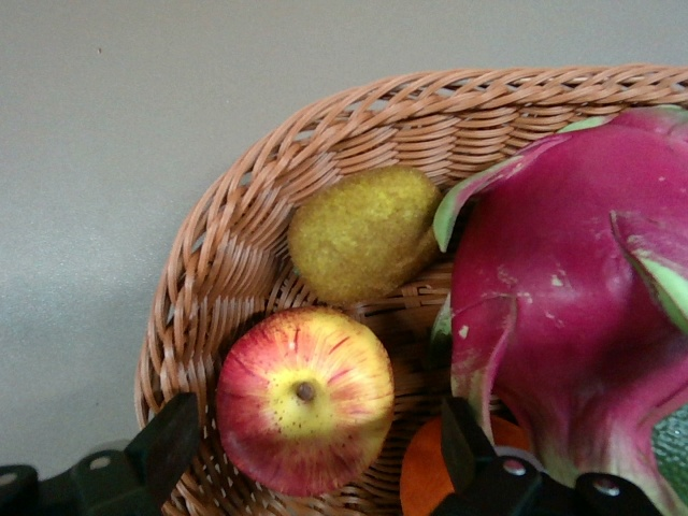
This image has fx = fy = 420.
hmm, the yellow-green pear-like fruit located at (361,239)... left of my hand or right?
right
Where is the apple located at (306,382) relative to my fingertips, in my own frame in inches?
0.2 to the left; 0.8 up; 0.4 back
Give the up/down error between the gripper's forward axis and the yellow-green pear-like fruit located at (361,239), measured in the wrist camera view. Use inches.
2.8 up
